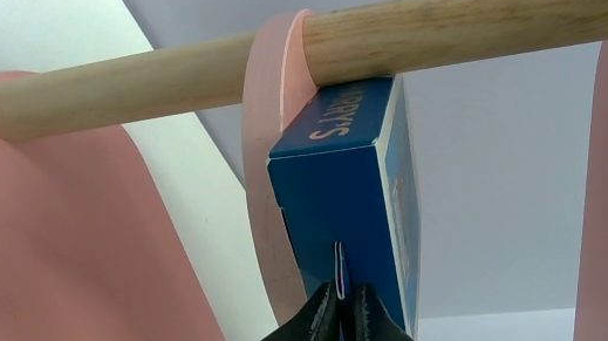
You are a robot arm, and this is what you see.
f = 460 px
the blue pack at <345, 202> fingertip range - 2.8 cm
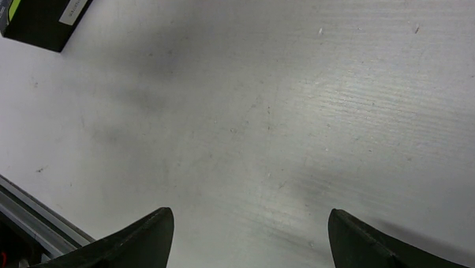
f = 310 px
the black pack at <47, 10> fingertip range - 30.4 cm
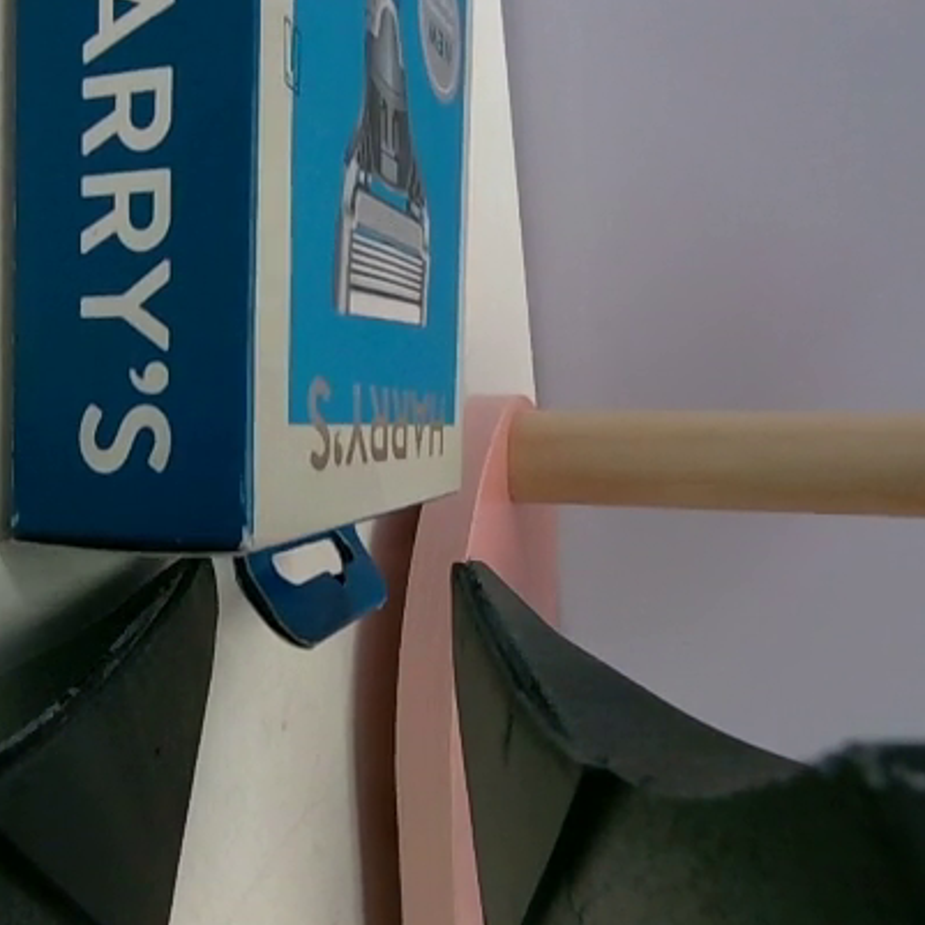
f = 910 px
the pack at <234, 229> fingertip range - 6.5 cm
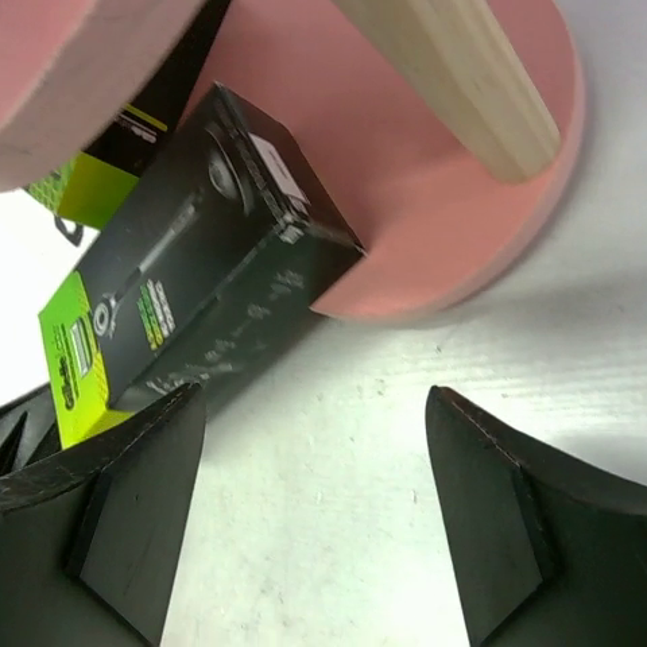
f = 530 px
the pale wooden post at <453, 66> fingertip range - 9.9 cm
